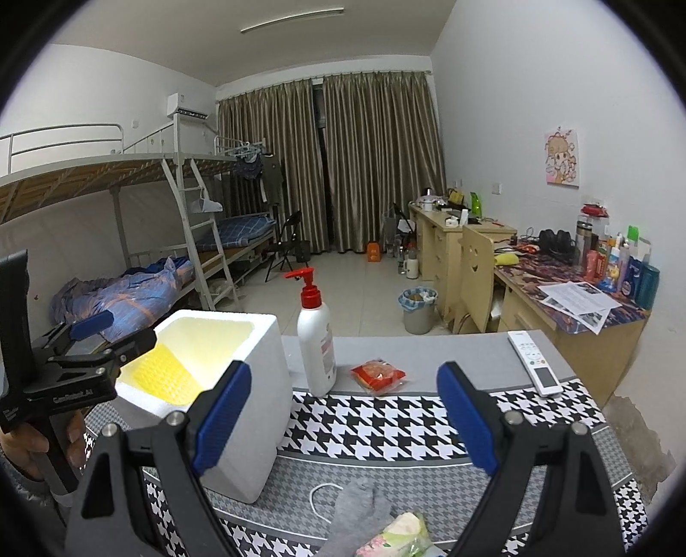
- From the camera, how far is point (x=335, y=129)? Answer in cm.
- 321.4 centimetres
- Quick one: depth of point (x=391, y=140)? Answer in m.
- 3.209 metres
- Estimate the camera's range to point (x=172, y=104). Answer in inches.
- 84.2 inches
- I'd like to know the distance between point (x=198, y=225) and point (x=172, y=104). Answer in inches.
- 85.9 inches
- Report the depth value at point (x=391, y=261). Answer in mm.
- 3374 millimetres
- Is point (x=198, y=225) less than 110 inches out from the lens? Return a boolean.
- true
